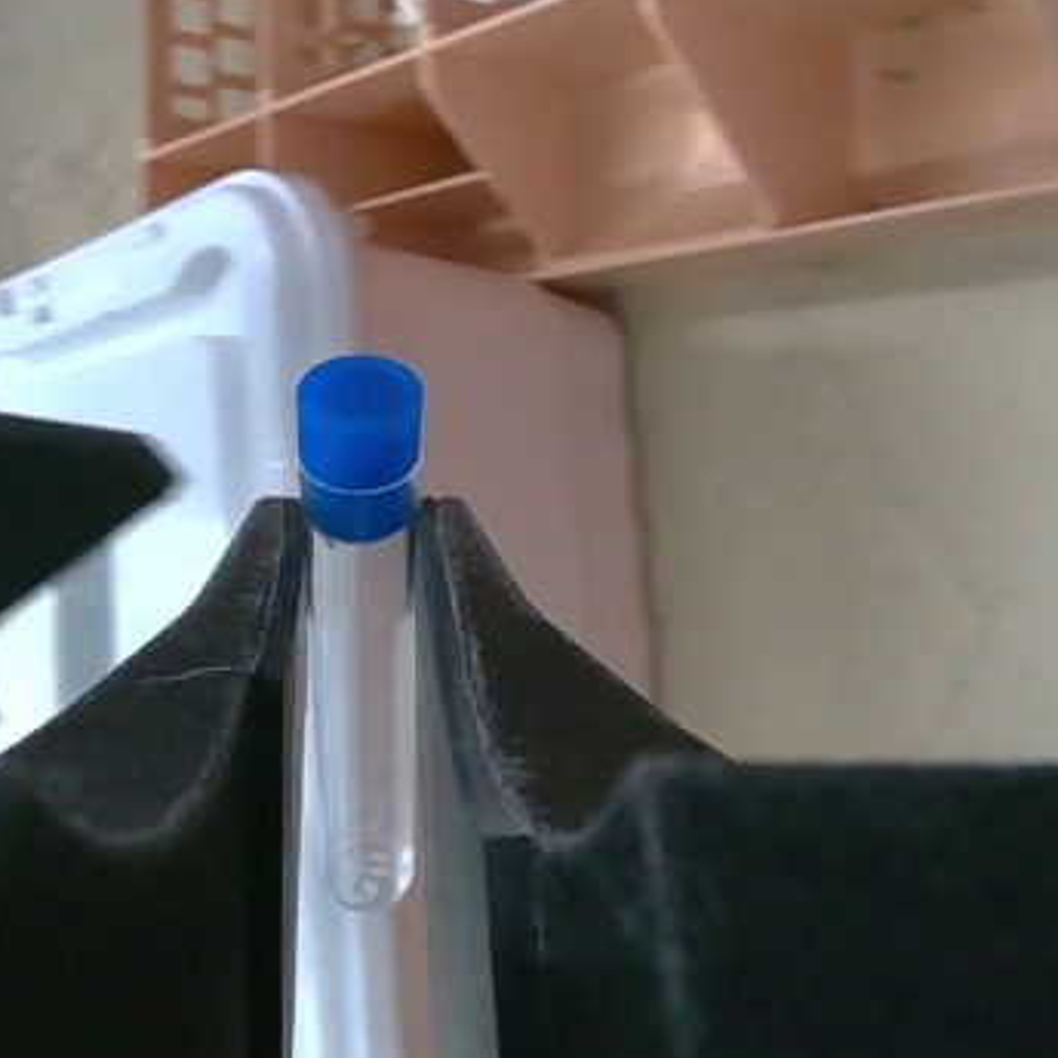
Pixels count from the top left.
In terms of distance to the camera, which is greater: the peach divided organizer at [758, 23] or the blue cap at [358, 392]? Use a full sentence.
Of the peach divided organizer at [758, 23] and the blue cap at [358, 392], the one with the larger depth is the peach divided organizer.
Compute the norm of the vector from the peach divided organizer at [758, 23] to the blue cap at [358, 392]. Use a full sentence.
The vector from the peach divided organizer at [758, 23] to the blue cap at [358, 392] has a length of 24.8 centimetres.
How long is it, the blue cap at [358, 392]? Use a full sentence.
The span of the blue cap at [358, 392] along its longest direction is 1.9 centimetres.
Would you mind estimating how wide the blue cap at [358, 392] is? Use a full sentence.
The breadth of the blue cap at [358, 392] is about 1.2 centimetres.
